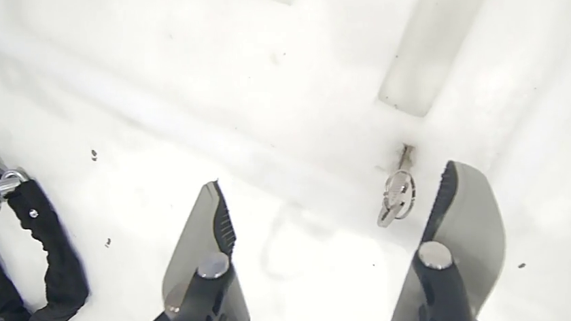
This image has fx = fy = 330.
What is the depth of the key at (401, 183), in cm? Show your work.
Physical size ≈ 3.5 cm
Edge pixels: (393, 220), (410, 145)
Apparent size = √((410 − 393)² + (220 − 145)²) = 77 px
Depth = focal length × physical size ÷ apparent size = 330 × 3.5 ÷ 77 = 15.0 cm
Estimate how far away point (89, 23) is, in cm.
16.8
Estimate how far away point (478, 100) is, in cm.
12.7
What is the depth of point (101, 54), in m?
0.17
